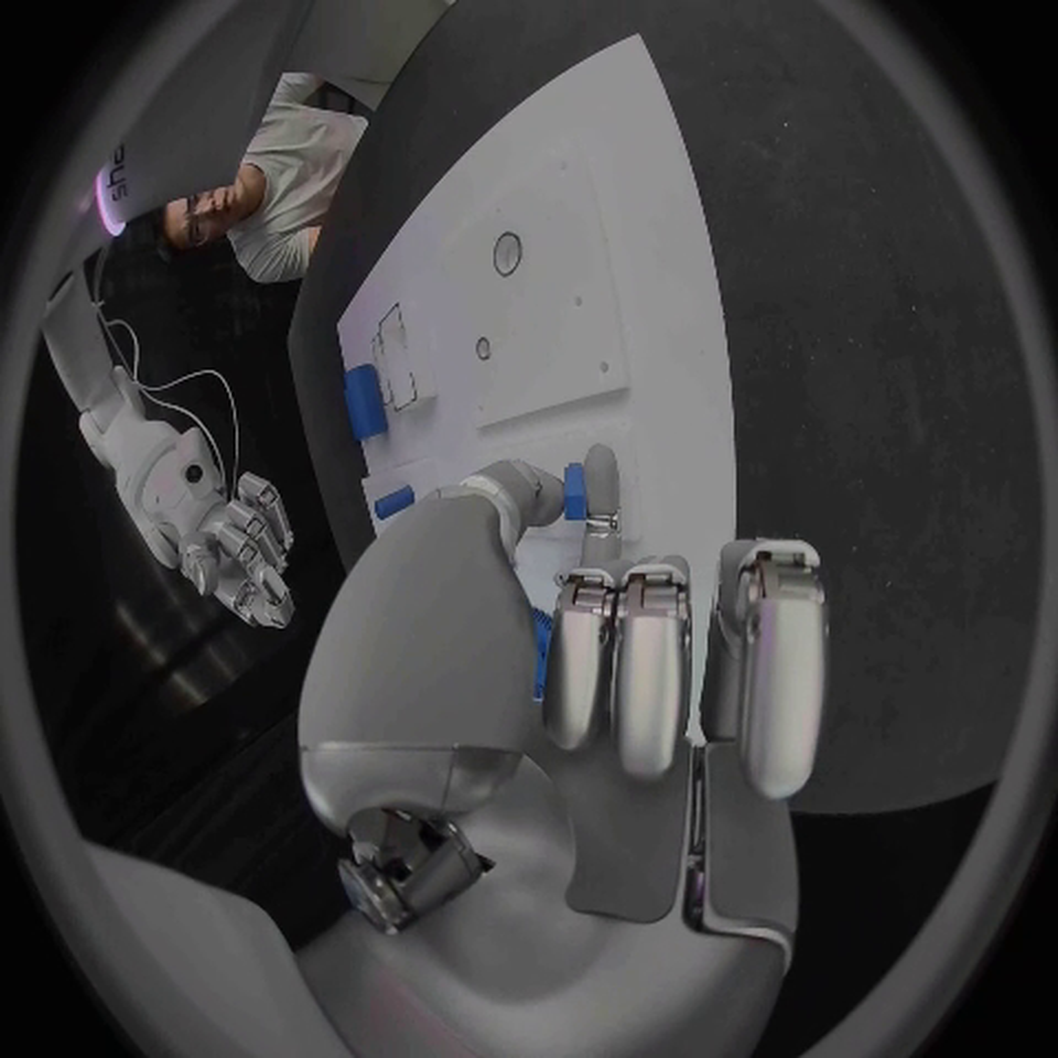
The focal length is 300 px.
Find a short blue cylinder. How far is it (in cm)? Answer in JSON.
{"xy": [364, 408], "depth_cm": 25.1}
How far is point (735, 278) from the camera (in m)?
0.10
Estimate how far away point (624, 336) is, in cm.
13.0
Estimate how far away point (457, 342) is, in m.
0.19
